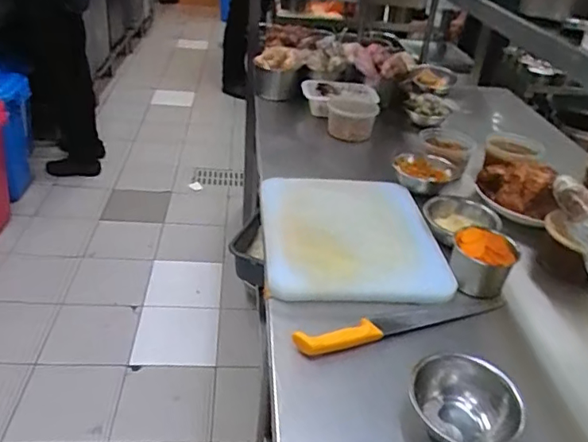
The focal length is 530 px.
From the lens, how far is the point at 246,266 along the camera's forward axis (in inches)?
75.79

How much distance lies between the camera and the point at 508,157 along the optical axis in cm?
139.0

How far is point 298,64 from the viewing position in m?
1.805

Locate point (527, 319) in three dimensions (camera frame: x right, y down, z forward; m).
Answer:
(0.434, 0.184, 0.991)

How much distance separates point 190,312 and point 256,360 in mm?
382

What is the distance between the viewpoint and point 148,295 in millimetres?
2164

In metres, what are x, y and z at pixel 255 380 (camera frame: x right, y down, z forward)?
(-0.137, 0.568, 1.897)

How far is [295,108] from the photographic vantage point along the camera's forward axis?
192.2 centimetres

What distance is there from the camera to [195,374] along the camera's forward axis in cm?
189.8

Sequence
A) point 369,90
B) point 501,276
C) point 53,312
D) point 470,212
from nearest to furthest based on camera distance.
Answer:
1. point 501,276
2. point 470,212
3. point 369,90
4. point 53,312

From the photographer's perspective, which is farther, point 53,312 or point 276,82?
point 53,312

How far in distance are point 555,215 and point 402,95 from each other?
0.856 m

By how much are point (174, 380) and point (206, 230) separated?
3.374 feet

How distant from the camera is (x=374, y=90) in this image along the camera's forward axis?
70.39 inches

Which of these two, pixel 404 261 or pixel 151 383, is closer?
pixel 404 261

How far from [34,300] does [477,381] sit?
1906 mm

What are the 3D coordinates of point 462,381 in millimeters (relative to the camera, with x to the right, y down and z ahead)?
(236, 225, 747)

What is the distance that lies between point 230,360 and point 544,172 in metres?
1.250

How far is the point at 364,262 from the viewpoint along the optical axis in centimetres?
103.1

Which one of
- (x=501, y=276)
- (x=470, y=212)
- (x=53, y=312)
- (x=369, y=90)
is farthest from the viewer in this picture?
(x=53, y=312)

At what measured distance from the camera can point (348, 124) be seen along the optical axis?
1.555m

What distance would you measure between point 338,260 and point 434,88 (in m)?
0.998

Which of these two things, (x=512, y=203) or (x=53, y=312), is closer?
(x=512, y=203)
